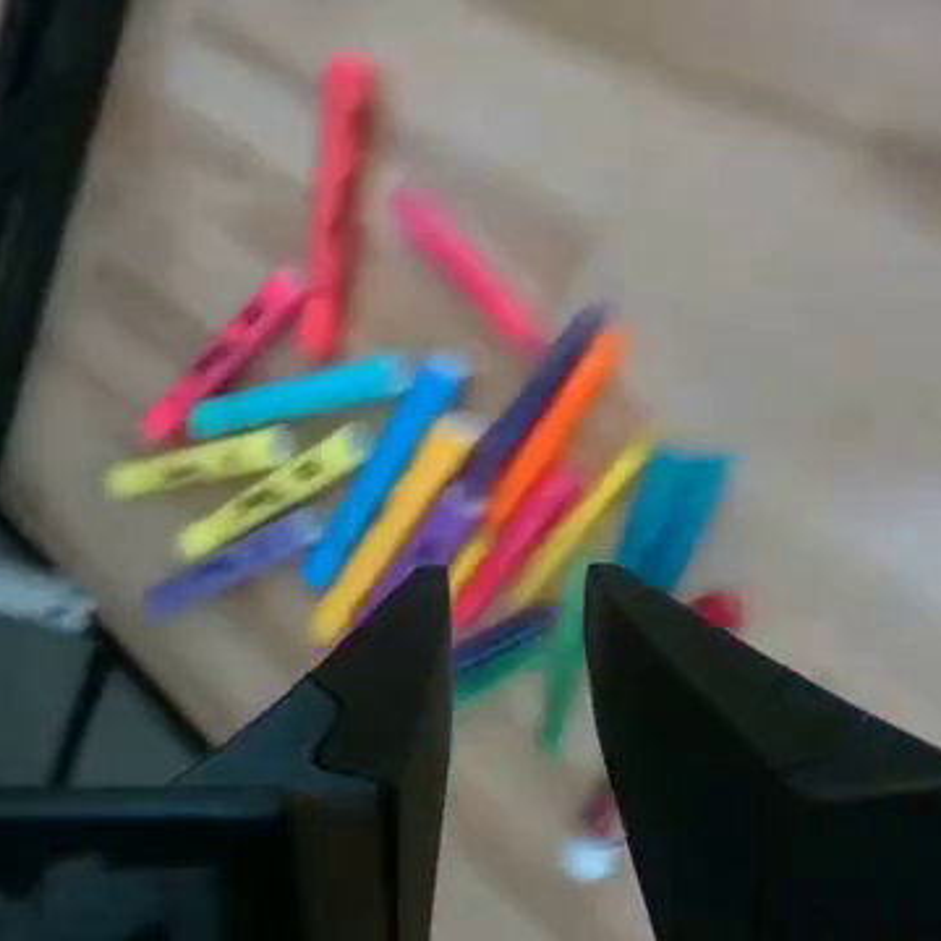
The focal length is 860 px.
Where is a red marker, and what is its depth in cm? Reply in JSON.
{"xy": [348, 74], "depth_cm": 34.1}
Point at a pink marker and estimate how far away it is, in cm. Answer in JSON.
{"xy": [448, 249], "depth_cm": 33.1}
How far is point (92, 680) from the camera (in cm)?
49.8
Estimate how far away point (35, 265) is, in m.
0.468
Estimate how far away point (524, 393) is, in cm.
31.9
